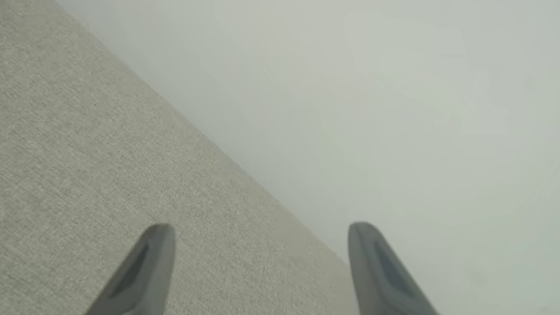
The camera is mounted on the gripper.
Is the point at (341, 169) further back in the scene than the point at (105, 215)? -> Yes
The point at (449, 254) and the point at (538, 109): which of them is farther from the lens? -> The point at (449, 254)
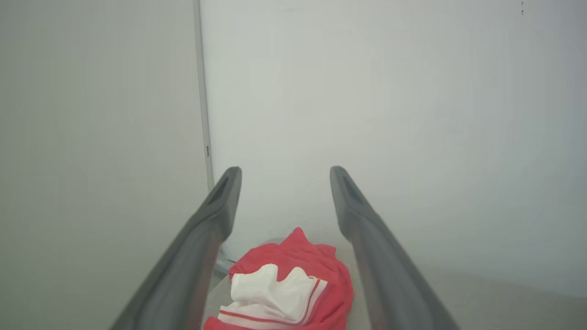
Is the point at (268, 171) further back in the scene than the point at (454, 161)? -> Yes
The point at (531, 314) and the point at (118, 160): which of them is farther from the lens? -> The point at (118, 160)
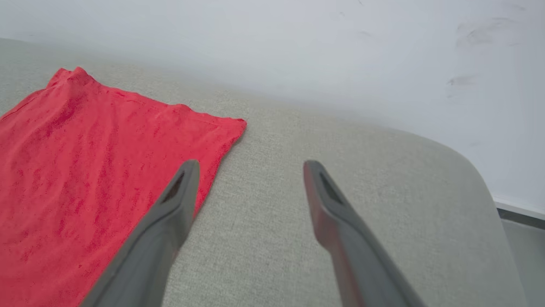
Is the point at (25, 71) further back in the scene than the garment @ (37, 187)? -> Yes
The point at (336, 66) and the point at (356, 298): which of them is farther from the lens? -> The point at (336, 66)
